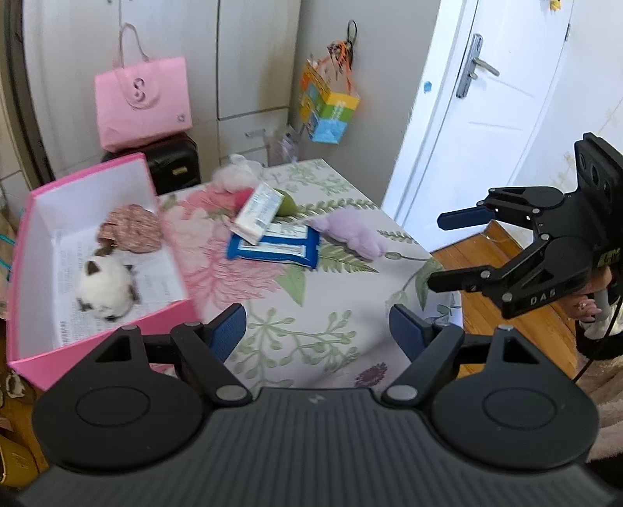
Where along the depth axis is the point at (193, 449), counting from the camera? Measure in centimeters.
4.1cm
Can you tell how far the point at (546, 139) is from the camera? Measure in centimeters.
108.2cm
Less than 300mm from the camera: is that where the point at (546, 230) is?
Yep
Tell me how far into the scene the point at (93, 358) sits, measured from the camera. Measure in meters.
0.062m
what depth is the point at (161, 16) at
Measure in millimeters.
636mm
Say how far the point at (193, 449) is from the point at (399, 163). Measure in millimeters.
885mm
